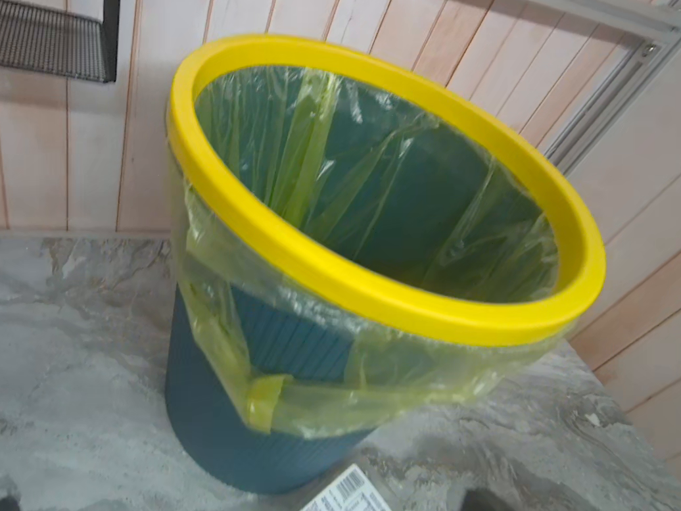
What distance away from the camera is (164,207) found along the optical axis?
579 mm

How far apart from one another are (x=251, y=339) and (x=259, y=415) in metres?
0.041

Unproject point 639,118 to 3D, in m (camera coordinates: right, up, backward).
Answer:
(0.424, 0.188, -0.776)

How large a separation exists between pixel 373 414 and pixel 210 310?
109mm

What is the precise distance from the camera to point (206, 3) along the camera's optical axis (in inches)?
17.64

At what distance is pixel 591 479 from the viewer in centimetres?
60.7

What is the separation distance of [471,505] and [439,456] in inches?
18.41

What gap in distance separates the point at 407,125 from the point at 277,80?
0.390ft

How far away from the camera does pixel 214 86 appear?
11.68 inches

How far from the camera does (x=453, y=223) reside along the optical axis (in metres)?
0.395

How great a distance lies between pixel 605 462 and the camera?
63.6 cm

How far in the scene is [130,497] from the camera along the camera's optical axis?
0.349m

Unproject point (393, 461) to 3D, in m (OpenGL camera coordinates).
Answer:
(0.051, -0.208, -0.496)

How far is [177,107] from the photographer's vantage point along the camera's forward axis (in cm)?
22.0

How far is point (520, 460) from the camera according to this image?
57.6 centimetres

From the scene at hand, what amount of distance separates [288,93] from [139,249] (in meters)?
0.297

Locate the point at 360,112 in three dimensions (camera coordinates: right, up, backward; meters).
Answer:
(0.013, 0.116, -0.404)

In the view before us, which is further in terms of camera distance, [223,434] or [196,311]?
[223,434]

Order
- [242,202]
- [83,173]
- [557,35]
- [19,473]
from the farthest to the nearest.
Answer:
1. [557,35]
2. [83,173]
3. [19,473]
4. [242,202]

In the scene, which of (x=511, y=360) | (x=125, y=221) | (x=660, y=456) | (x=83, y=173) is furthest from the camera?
(x=660, y=456)

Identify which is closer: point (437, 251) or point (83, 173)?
point (437, 251)

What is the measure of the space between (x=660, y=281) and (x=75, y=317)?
80.7cm

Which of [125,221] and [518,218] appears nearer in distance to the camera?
[518,218]
